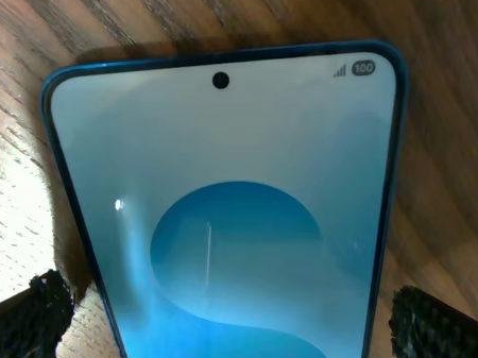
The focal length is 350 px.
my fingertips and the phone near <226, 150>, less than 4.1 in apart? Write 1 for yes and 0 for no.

1

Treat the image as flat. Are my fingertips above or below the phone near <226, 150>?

below

